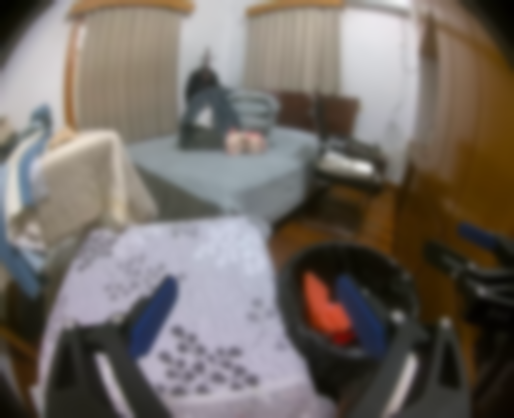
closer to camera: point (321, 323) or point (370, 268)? Of point (321, 323) and point (370, 268), the lower depth value goes to point (321, 323).
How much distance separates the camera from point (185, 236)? The estimated depth of point (185, 236) from the camera is 51.9 cm.
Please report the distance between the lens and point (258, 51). From the look of it, point (258, 51) is 211.3 cm from the camera.
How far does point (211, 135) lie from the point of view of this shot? The distance from the camera to point (211, 135) is 143.4 cm.
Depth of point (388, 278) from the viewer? The range from the camera to point (388, 278) is 41.9 cm.
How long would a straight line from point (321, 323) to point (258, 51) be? Between point (321, 323) and point (258, 51), the distance is 319.2 cm.
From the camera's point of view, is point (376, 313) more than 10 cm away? No.
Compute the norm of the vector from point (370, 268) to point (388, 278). As the crow flies, point (370, 268) to point (388, 278) is 6.2 cm.
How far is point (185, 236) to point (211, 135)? A straight line from point (185, 236) to point (211, 135) would be 116.8 cm long.
